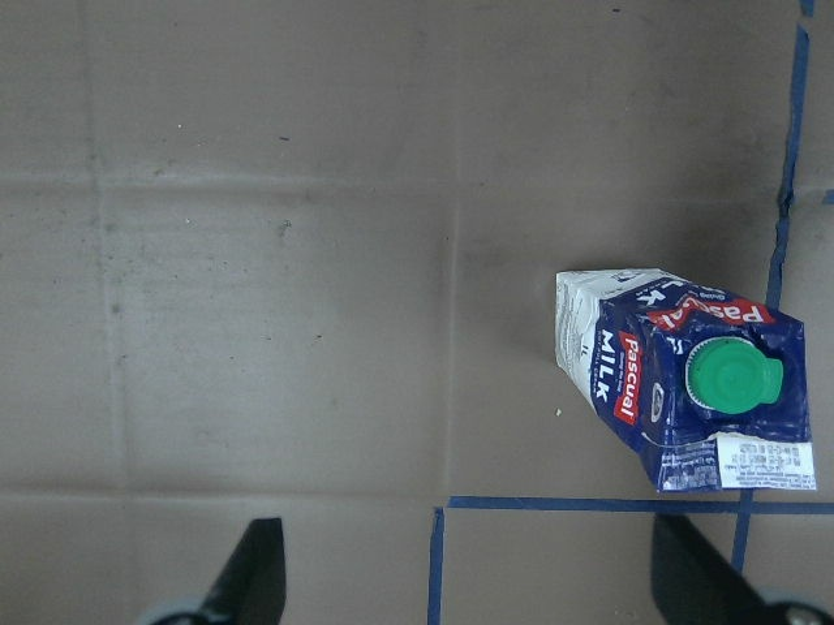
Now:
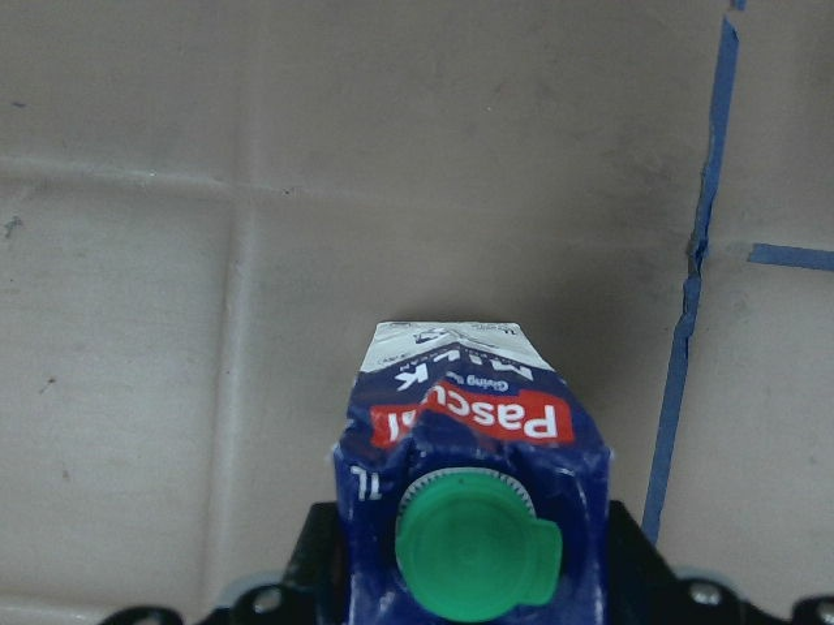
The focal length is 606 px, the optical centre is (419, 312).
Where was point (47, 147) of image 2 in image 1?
[306, 168]
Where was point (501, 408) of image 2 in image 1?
[725, 308]
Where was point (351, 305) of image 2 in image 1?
[532, 262]
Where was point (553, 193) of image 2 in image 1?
[677, 166]
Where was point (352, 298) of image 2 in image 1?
[533, 257]
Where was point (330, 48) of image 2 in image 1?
[508, 76]
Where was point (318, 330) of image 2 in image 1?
[509, 282]
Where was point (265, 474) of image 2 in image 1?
[476, 390]
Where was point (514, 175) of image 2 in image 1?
[647, 156]
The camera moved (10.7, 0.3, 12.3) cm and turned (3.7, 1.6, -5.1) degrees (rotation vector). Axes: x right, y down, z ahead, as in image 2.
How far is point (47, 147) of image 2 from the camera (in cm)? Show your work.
In image 1: (306, 168)
Lens distortion: small
Corrected for the turn = (306, 168) rotated by (-3.7, -1.6, 5.1) degrees = (302, 198)
Shift in x = 302 - 47 = 255 px
Pixels from centre = 302 - 419 = -117 px
Depth = (focal length · move right - pixels from centre · move ahead) / shift = (606 · 10.7 - (-117) · 12.3) / 255 = (6484.2 - (-1439.1)) / 255 = 7923.3 / 255 = 31.1 cm
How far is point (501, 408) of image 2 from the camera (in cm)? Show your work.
In image 1: (725, 308)
Lens distortion: small
Corrected for the turn = (725, 308) rotated by (-3.7, -1.6, 5.1) degrees = (702, 373)
Shift in x = 702 - 501 = 201 px
Pixels from centre = 702 - 419 = 283 px
Depth = (focal length · move right - pixels from centre · move ahead) / shift = (606 · 10.7 - 283 · 12.3) / 201 = (6484.2 - 3480.9) / 201 = 3003.3 / 201 = 14.9 cm
